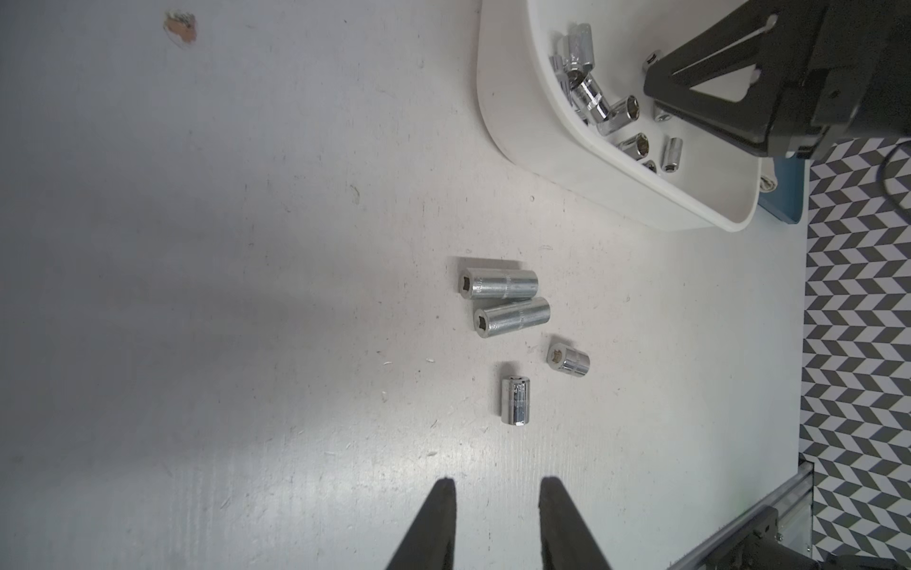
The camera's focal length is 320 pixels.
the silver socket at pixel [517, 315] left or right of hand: right
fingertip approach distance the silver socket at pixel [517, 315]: 10 centimetres
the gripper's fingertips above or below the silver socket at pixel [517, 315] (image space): below
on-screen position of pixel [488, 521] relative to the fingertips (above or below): below
